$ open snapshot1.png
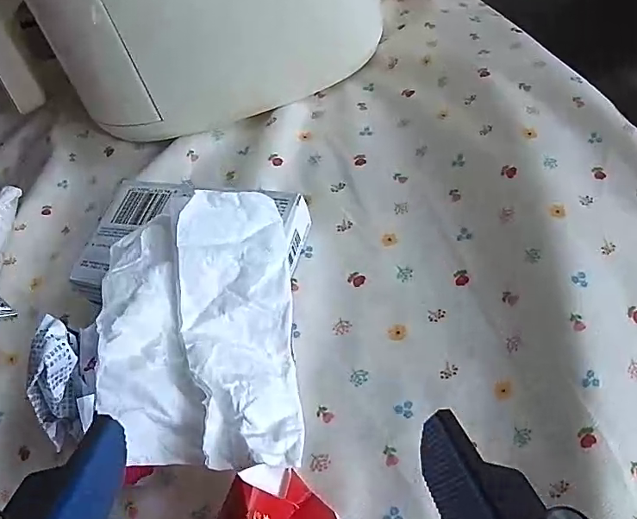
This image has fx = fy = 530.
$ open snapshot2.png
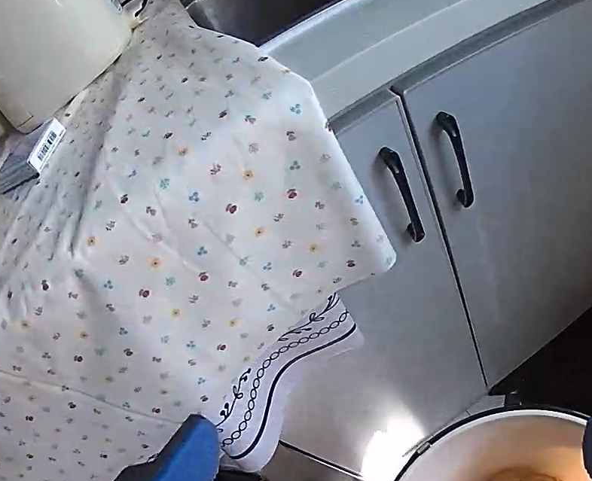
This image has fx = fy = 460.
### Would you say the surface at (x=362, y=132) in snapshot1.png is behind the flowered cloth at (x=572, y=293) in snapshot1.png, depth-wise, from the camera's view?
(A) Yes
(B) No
A

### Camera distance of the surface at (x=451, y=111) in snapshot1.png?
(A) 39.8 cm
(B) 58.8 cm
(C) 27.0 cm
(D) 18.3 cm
C

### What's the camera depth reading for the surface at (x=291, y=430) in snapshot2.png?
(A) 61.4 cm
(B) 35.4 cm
A

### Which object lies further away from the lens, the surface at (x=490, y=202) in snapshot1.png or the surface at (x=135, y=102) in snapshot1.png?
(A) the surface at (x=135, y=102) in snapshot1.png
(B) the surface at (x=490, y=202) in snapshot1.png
A

